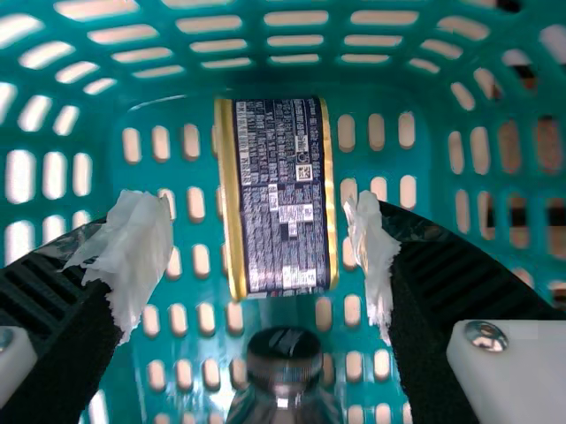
### does the bottle seen at (285, 375) sit further than 10 centimetres away from the lens
Yes or no?
Yes

### Which one is less deep in the scene, the spot at (459, 329) or the can seen at (276, 199)?
The spot at (459, 329)

### checking depth order, the spot at (362, 182) or the spot at (190, 41) nearer the camera?
The spot at (190, 41)

### Of the spot at (120, 221) and the spot at (175, 329), which is a longer way from the camera?
The spot at (175, 329)

### How far back from the lens is the spot at (145, 103) (centimeters)?
About 19.6 centimetres

### I need the actual distance from the can seen at (276, 199) to the bottle seen at (285, 375), not the on-screen one. Measure in centimeters.
About 8.6 centimetres

### Taking 49 centimetres as the threshold, is the spot at (385, 398) beyond it from the camera? Yes or no?
No

